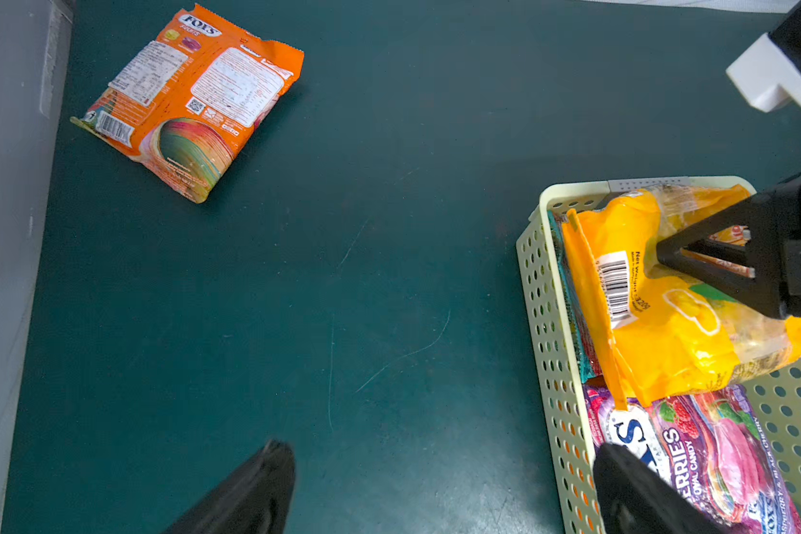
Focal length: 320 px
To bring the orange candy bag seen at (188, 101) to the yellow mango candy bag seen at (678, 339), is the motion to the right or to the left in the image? right
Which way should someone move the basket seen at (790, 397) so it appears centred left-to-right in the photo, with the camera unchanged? left
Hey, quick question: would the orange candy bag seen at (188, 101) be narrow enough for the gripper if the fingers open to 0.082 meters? no
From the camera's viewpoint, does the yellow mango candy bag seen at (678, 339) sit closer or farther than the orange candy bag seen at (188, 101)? closer
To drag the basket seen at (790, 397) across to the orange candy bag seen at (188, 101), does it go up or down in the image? up
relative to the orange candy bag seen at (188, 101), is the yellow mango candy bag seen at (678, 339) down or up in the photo down
